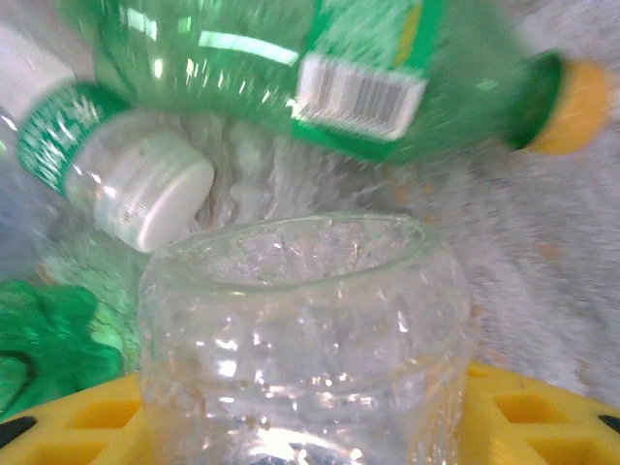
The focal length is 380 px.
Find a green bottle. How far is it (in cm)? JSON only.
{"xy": [397, 81], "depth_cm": 9.6}
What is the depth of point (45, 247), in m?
0.16
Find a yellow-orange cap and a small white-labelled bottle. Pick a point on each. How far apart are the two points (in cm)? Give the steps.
Yellow-orange cap: at (579, 115), depth ≈ 11.3 cm
Small white-labelled bottle: at (121, 167), depth ≈ 11.3 cm
Offset in the image plane ≈ 13.9 cm
Depth offset = 11.3 - 11.3 = 0.0 cm
Distance = √(offset in the image plane² + depth offset²) = √(13.9² + 0.0²) = 13.9 cm
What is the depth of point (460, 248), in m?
0.15
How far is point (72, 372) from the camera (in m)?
0.13
